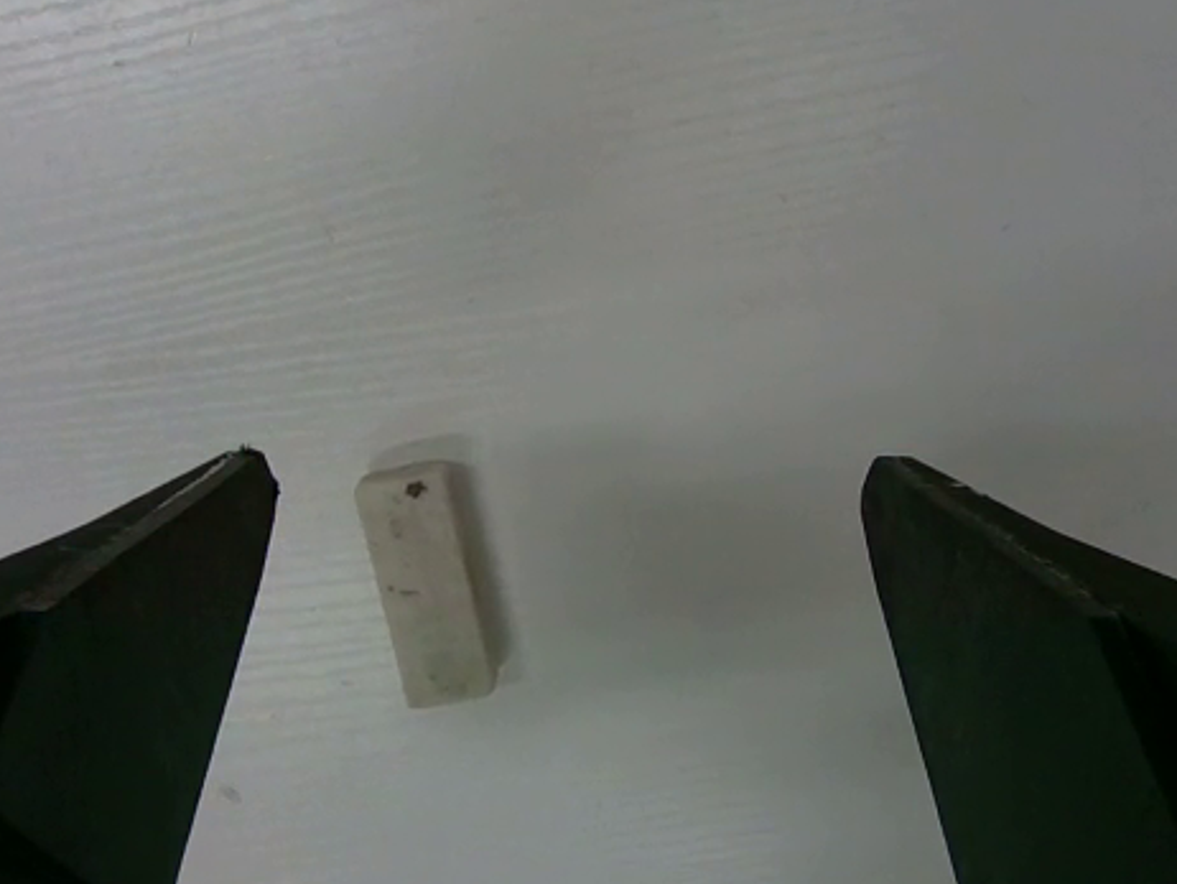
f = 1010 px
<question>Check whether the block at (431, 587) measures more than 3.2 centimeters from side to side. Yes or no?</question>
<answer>No.</answer>
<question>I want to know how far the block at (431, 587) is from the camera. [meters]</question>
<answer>0.219</answer>
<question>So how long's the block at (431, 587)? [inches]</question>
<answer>2.2</answer>
